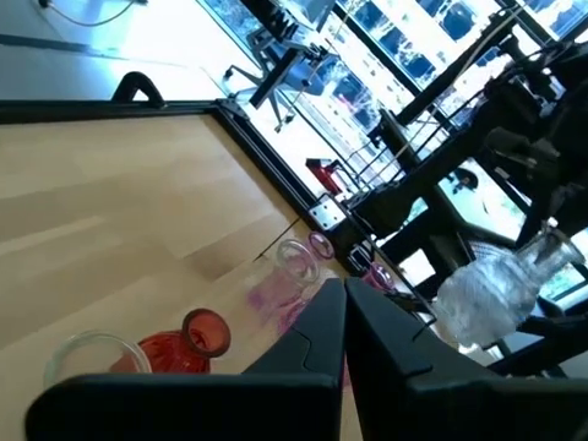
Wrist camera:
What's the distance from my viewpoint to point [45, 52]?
around 1907 mm
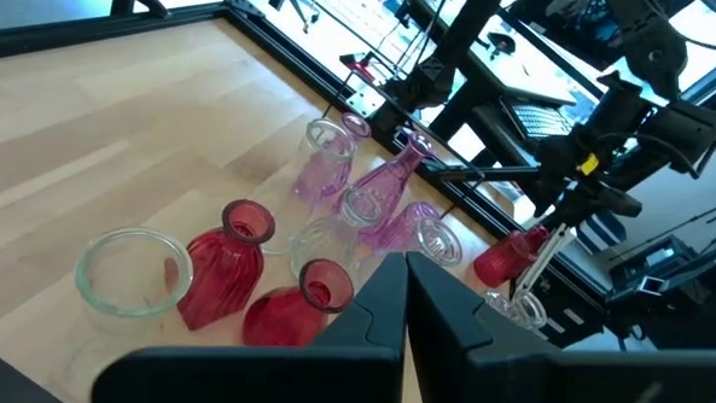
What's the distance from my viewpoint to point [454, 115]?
around 1054 mm
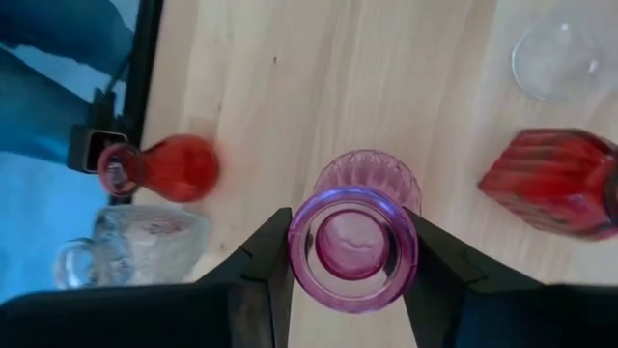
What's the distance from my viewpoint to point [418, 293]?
around 78 mm
